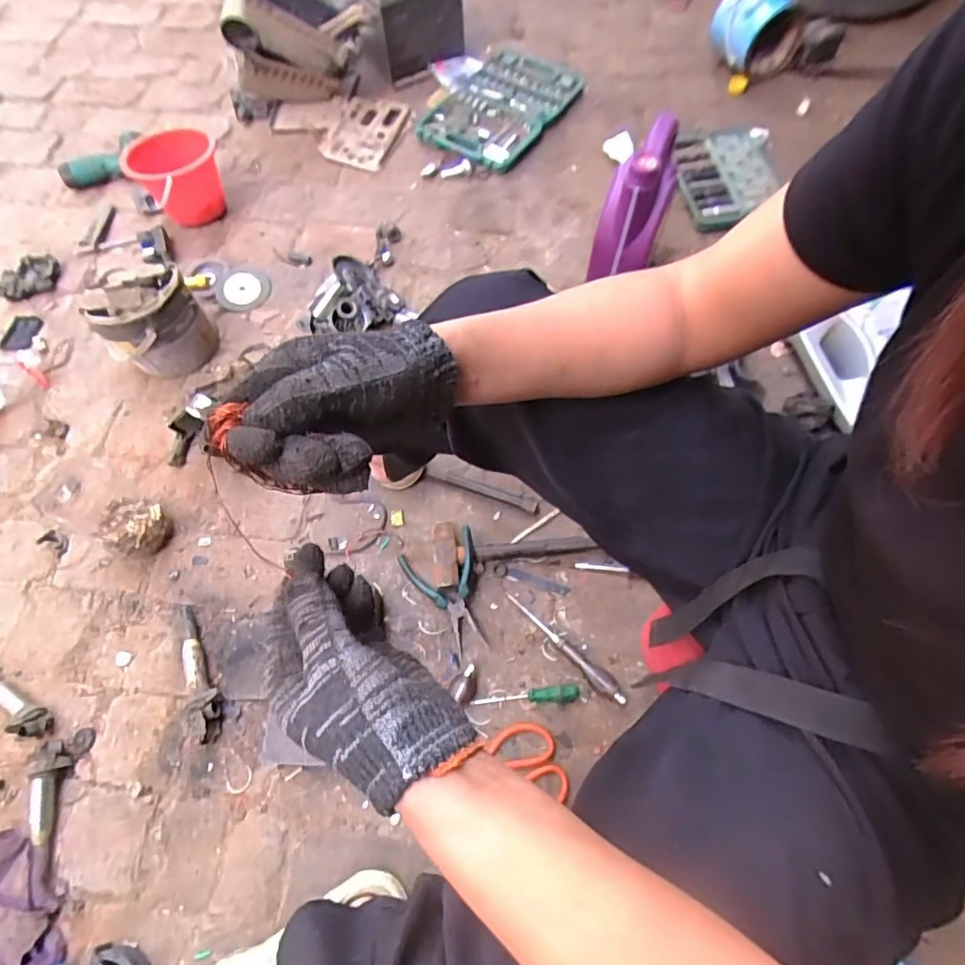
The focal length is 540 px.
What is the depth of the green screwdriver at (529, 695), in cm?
73.6
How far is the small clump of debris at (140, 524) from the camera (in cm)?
81.5
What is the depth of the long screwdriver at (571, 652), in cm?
75.1
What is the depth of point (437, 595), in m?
0.773
